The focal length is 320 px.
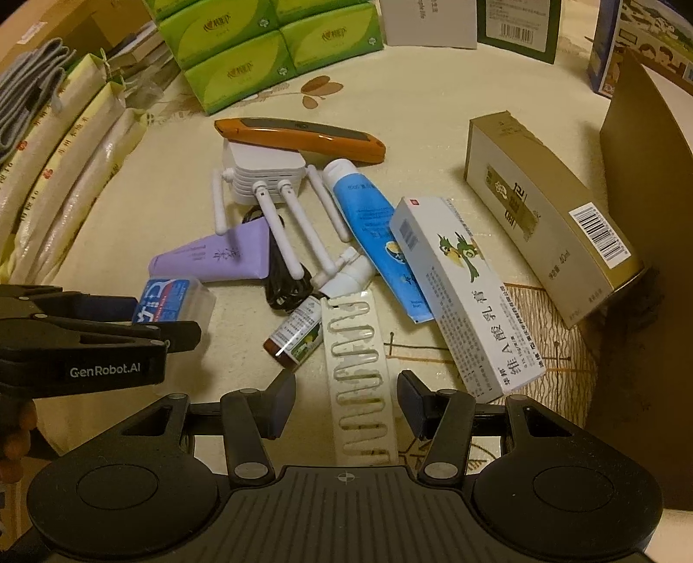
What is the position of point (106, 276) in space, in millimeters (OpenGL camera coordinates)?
(-253, 25, -275)

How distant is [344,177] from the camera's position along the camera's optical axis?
0.222m

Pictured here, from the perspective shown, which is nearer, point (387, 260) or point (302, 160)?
point (387, 260)

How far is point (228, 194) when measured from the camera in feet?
0.909

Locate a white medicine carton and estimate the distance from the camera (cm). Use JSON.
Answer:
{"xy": [467, 295], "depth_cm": 15.7}

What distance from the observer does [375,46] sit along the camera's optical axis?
1.158 ft

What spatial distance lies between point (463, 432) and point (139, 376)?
0.411 feet

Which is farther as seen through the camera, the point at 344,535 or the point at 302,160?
the point at 302,160

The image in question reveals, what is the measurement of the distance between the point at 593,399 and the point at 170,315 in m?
0.272

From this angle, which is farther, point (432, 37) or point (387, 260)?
point (432, 37)

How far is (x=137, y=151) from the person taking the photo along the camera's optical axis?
0.384m

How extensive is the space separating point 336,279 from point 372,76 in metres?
0.297

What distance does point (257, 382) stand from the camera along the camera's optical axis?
197 mm

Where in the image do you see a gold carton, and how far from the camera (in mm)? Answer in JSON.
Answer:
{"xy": [550, 216], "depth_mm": 152}

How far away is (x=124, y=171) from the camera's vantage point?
0.368 meters

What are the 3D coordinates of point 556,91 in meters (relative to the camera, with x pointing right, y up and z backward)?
(0.263, 0.260, -0.275)

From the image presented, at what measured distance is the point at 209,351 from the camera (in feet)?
0.700

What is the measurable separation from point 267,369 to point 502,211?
19.1 cm

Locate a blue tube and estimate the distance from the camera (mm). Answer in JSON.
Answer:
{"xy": [368, 216], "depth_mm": 211}

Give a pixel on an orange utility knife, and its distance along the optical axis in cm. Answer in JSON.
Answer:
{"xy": [303, 138], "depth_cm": 23.5}

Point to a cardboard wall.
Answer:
(641,216)

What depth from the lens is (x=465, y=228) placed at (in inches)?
7.34
